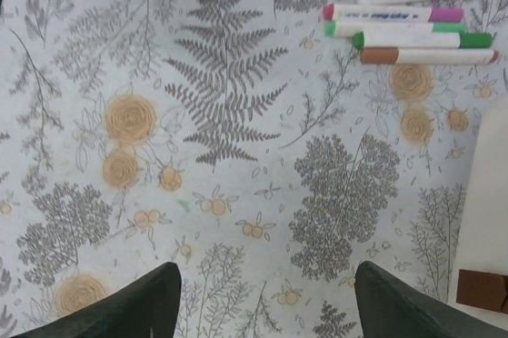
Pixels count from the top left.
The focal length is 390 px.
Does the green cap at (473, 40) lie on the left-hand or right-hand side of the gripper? Right, judging by the image.
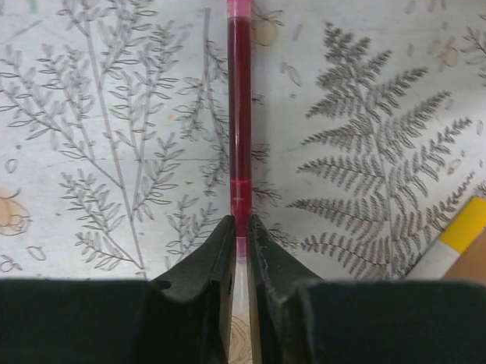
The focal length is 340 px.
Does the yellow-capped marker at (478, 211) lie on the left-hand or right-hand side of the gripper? Right, judging by the image.
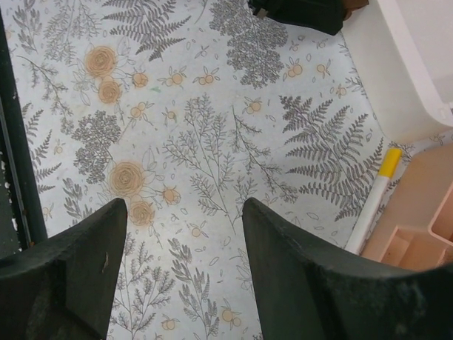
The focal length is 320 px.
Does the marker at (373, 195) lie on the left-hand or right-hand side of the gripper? Right, judging by the image.
